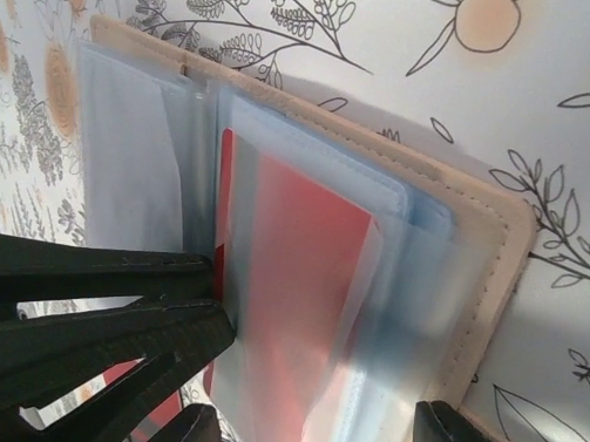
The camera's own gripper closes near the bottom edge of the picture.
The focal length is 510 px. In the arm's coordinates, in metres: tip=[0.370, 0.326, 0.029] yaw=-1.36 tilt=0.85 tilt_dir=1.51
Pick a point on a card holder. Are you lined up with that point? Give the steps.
Card holder: at (488, 222)
Where the gripper would land if it went straight down: (363, 407)
Offset right in the image ≈ 0.021 m
Offset up in the image ≈ 0.040 m
Image right, in the arm's axes = (cos(yaw), sin(yaw)) = (cos(-1.36), sin(-1.36)) = (0.209, -0.978)
Image up, in the arm's axes = (-sin(yaw), cos(yaw)) = (0.978, 0.209)
Move = offset right · image right + offset up · image up = 0.021 · (0.209, -0.978) + 0.040 · (0.978, 0.209) = (0.044, -0.012) m
Target = tip + move = (0.370, 0.326) + (0.044, -0.012) = (0.414, 0.314) m
Length of the move = √(0.044² + (-0.012)²) = 0.046 m
Lined up (within 0.02 m)? 0.046 ≥ 0.02, so no
